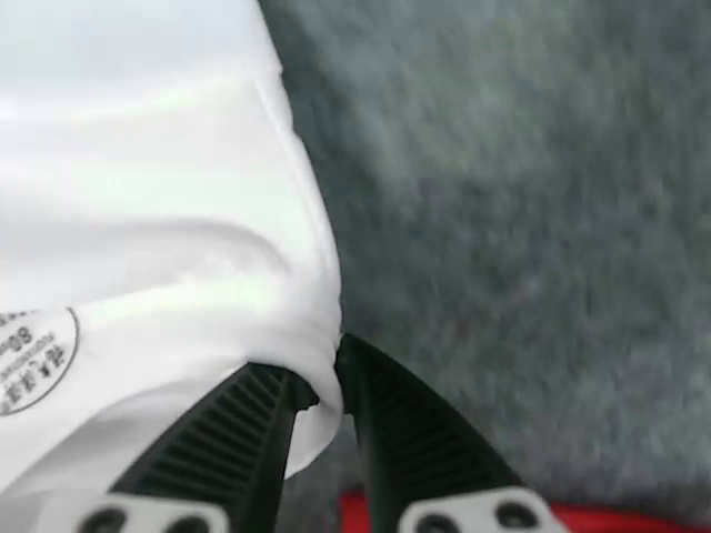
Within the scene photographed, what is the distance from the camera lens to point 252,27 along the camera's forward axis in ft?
0.358

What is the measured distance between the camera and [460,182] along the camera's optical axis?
129 mm

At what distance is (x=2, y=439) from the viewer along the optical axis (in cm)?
13.1

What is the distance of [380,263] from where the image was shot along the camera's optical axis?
0.442ft

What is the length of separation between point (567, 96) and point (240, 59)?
79 mm

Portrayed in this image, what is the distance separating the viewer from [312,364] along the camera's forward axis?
0.120m

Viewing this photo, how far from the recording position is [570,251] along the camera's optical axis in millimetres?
139

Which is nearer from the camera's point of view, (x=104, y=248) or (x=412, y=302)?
(x=104, y=248)

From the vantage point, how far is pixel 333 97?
0.394 ft

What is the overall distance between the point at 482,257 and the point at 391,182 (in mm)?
33

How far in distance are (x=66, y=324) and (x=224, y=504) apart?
73 mm

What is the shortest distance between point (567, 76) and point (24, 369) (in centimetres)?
15.4

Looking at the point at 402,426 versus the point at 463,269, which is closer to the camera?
the point at 402,426

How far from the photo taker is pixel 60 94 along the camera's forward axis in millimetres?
108

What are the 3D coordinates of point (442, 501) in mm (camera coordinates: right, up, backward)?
(12, -36, -77)

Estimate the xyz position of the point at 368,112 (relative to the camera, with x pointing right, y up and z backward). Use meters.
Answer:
(0.001, 0.038, -0.122)

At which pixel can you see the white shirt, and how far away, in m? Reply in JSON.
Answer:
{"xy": [146, 200], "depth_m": 0.116}
